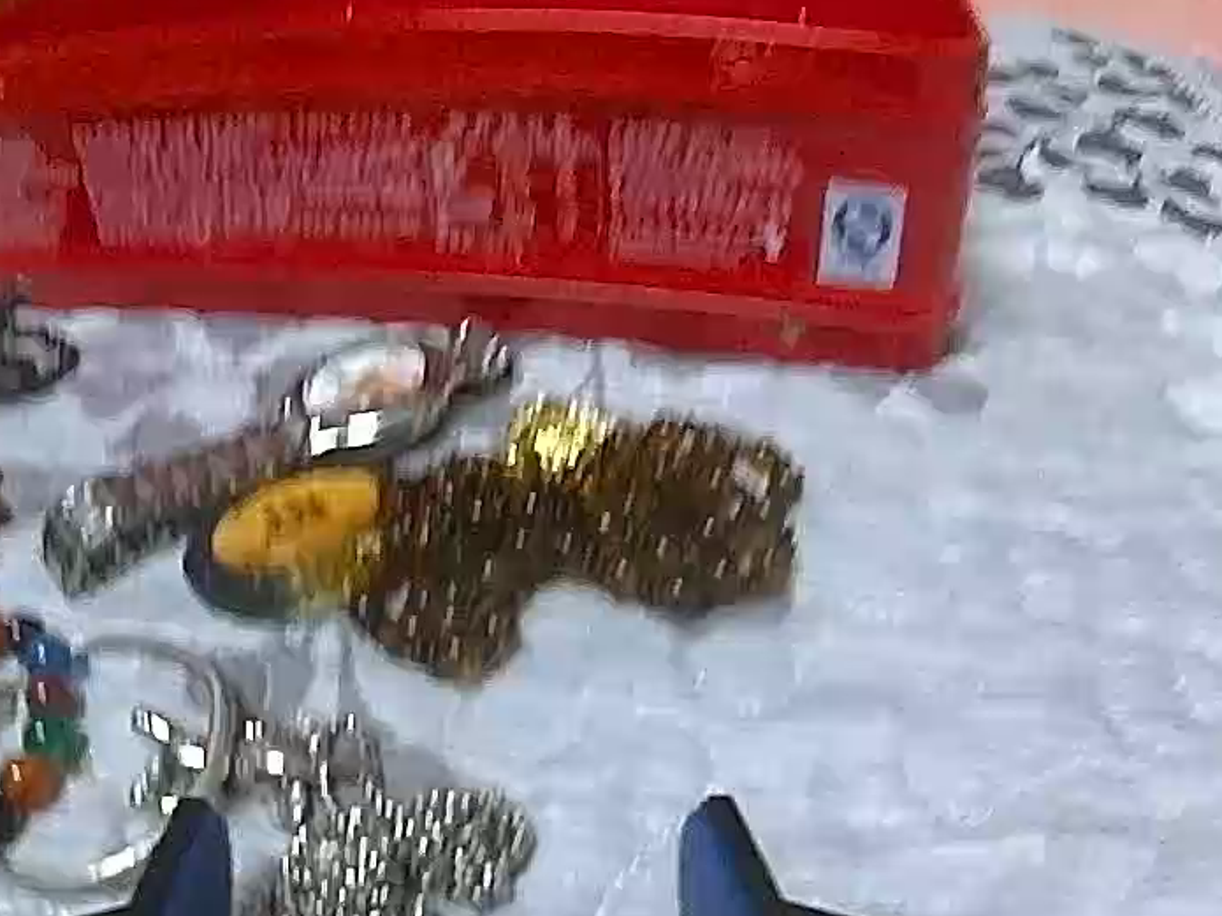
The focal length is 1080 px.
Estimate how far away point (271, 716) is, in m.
0.152
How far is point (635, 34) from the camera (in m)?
0.168
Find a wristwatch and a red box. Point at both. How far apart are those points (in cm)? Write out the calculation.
Wristwatch: at (370, 396), depth: about 19.4 cm
Red box: at (674, 102), depth: about 17.5 cm
Difference across the image: about 7.4 cm
Depth difference = 19.4 - 17.5 = 1.9 cm
Total distance = sqrt(difference across the image^2 + depth difference^2) = sqrt(7.4^2 + 1.9^2) = 7.6 cm
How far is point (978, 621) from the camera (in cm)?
15.2
